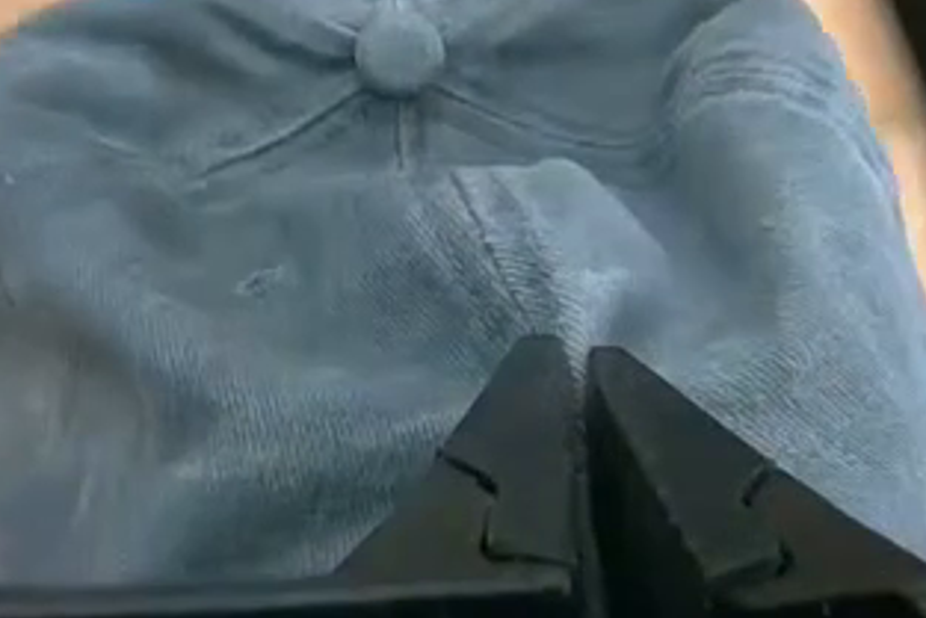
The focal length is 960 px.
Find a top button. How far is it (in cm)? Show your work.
Location: (403, 45)
Edge pixels: (355, 43), (441, 64)
Apparent span = √((441 - 355)² + (64 - 43)²) = 89 px
Real span ≈ 1.5 cm
Distance = focal length × real span / apparent span = 960 × 1.5 / 89 = 16.2 cm
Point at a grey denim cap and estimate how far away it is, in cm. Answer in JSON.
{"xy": [190, 374], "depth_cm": 12.4}
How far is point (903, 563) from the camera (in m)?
0.060
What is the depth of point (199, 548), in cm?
11.3
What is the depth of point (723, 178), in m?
0.140
